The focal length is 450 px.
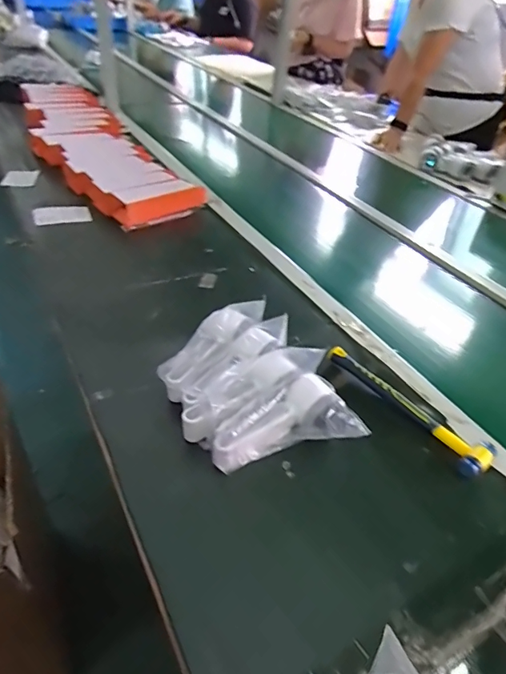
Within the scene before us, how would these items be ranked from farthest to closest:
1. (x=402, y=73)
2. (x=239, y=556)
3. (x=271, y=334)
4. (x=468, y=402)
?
1. (x=468, y=402)
2. (x=402, y=73)
3. (x=271, y=334)
4. (x=239, y=556)

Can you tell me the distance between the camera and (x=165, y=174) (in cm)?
107.7

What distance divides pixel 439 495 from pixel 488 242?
0.99 meters

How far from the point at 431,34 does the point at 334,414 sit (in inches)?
58.86

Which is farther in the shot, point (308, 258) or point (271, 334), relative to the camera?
point (308, 258)

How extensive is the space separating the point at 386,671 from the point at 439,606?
0.19 metres

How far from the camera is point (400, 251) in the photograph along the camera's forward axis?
2.13 metres

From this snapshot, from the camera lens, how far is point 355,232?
2.18 meters

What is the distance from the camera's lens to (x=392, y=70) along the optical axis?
1875mm

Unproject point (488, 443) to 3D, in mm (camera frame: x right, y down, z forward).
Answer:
(289, 130, 555)

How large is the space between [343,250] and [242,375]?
5.962 ft

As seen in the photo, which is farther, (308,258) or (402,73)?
(308,258)

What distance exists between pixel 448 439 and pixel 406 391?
103 mm

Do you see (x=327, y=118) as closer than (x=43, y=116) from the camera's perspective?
No

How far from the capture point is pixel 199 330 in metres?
0.61

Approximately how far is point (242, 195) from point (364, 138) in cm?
77.2

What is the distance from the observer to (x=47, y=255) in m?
1.00

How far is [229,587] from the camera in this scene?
1.649 ft

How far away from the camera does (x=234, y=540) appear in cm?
51.8

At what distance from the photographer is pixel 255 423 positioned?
0.51 metres

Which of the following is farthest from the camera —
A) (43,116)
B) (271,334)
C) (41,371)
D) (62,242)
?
(41,371)

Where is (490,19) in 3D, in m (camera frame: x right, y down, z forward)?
(0.755, -1.010, 1.440)

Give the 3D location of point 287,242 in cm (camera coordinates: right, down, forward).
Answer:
(19.2, -53.1, 255.6)
